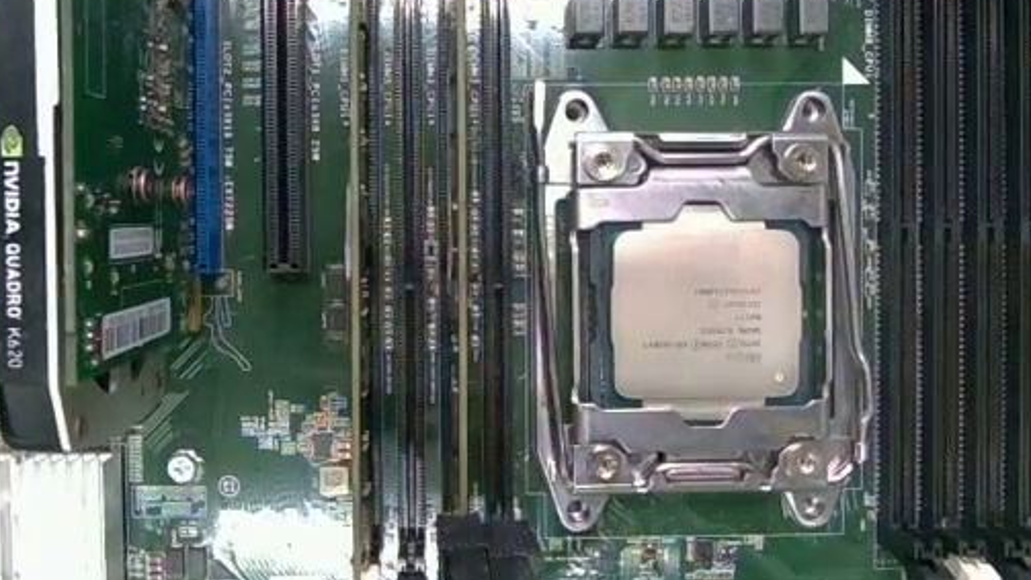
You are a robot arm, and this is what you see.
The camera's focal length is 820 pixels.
If the black expansion card seen at column 23, row 150 were knocked straight sideways toward the farther of the photo's left and right edges, which edge would it head for, left or right?
=> right
If you widened the canvas to add room next to the processor seen at column 681, row 314 on the side away from the black expansion card seen at column 23, row 150, which edge would you extend, left or right?
=> right
Making a collage where they overlap and the real depth order is kept, which of the black expansion card seen at column 23, row 150 or the processor seen at column 681, row 314 goes behind?
=> the processor
With the gripper at the image centre, which of its sides is less likely to bump the processor seen at column 681, row 314, right or left?
=> left
